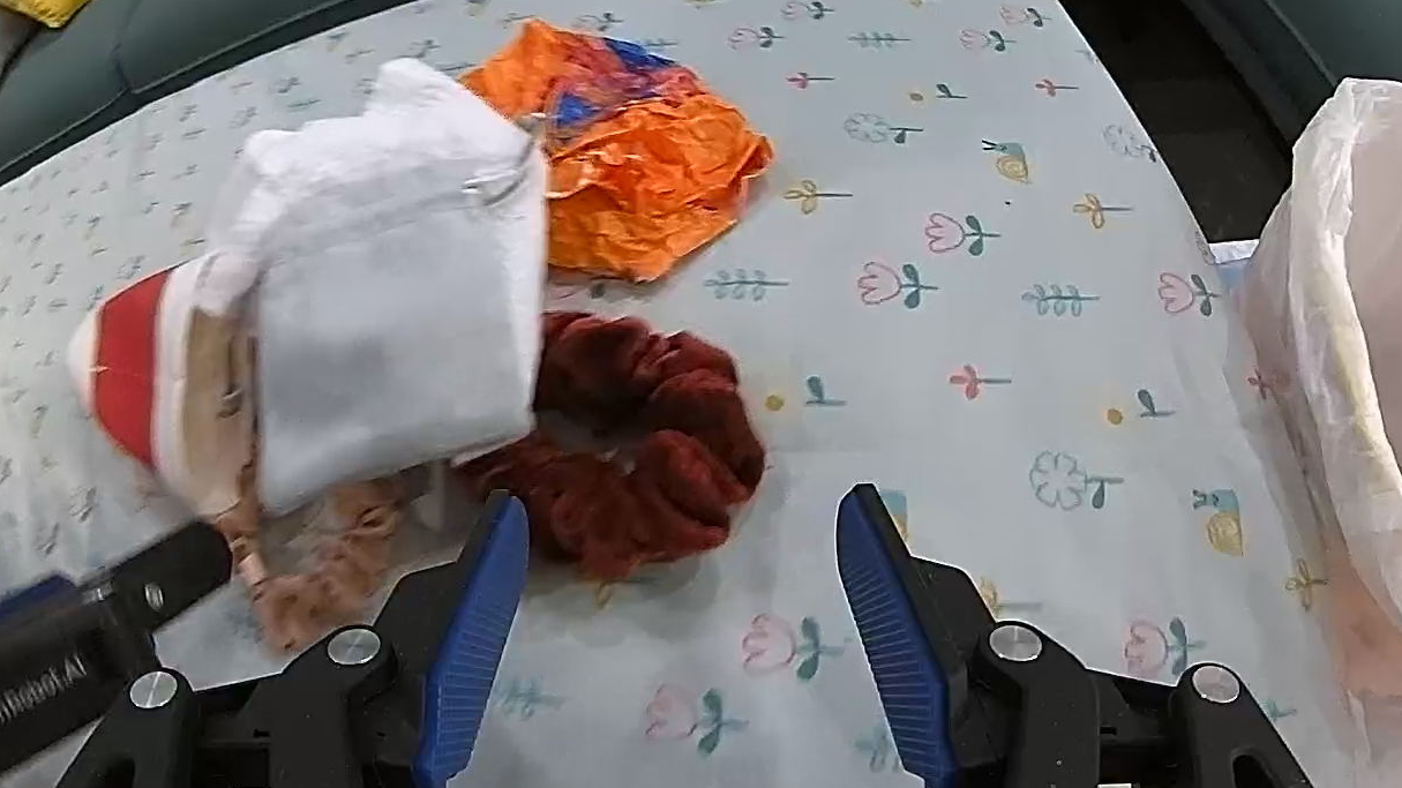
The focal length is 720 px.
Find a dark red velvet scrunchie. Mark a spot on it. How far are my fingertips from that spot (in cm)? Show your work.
Where the fingertips would meet: pixel (687, 528), depth ≈ 12.9 cm
Dark red velvet scrunchie: pixel (609, 374), depth ≈ 18.1 cm
Ahead = object depth − fingertip depth = 18.1 − 12.9 = 5.2 cm
Right of the fingertips ≈ -1.9 cm
Down from the fingertips ≈ -2.6 cm
Straight-line distance = √(ahead² + right² + down²) = √(5.2² + (-1.9)² + (-2.6)²) = 6.1 cm
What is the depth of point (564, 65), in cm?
27.8
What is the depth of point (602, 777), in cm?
14.9
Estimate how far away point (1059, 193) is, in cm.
21.3
